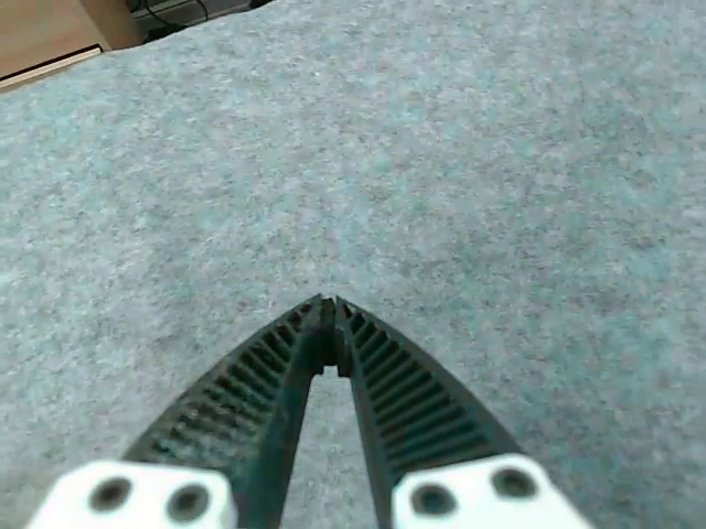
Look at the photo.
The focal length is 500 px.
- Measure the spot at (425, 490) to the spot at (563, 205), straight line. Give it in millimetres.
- Approximately 170 mm
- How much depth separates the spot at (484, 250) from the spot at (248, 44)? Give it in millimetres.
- Approximately 52 mm
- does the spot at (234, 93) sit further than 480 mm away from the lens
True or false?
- False
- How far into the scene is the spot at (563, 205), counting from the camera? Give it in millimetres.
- Approximately 214 mm
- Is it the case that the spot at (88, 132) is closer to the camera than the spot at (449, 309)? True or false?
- False
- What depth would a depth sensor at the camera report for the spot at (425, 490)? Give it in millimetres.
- Approximately 76 mm
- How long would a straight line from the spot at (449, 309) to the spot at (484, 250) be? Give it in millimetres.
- Approximately 30 mm
